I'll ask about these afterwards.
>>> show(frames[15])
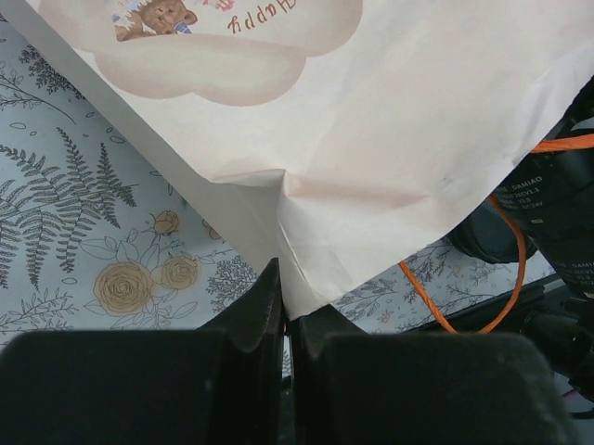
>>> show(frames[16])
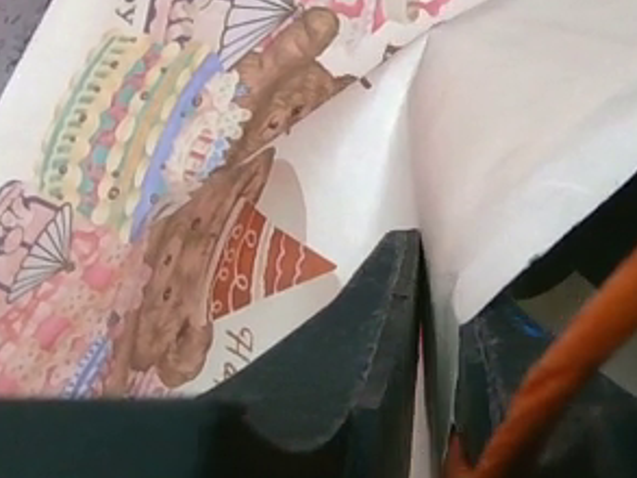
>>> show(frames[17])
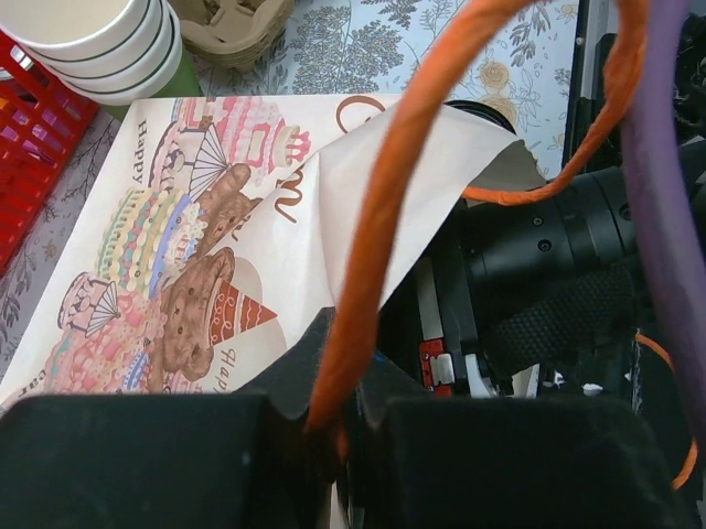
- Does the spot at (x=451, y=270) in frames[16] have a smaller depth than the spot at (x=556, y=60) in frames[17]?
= Yep
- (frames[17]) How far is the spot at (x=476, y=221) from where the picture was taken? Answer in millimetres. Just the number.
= 152
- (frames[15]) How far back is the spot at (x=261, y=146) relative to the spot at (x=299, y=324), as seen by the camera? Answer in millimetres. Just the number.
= 42
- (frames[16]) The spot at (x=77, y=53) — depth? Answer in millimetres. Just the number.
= 261
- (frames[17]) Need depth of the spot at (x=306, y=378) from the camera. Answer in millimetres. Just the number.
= 86
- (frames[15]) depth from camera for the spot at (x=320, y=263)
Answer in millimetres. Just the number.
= 102
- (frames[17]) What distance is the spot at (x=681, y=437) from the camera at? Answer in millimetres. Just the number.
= 334
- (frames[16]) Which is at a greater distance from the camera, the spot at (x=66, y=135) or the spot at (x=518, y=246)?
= spot at (x=66, y=135)
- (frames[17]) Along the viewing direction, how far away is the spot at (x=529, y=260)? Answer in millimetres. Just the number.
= 139
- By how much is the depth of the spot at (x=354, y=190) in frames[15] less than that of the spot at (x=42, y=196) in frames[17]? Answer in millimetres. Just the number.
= 252
